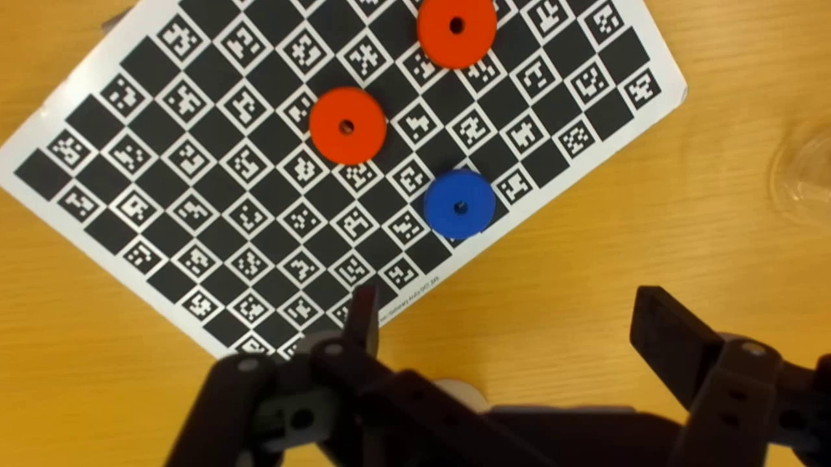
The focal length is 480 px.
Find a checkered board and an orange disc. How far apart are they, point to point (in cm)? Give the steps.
Checkered board: pixel (163, 161), depth ≈ 23.9 cm
Orange disc: pixel (347, 120), depth ≈ 23.6 cm
Offset in the image plane ≈ 9.5 cm
Depth offset = 23.9 − 23.6 = 0.3 cm
Straight-line distance = √(offset in the image plane² + depth offset²) = √(9.5² + 0.3²) = 9.5 cm
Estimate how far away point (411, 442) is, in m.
0.083
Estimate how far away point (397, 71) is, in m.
0.231
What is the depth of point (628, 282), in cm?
28.8
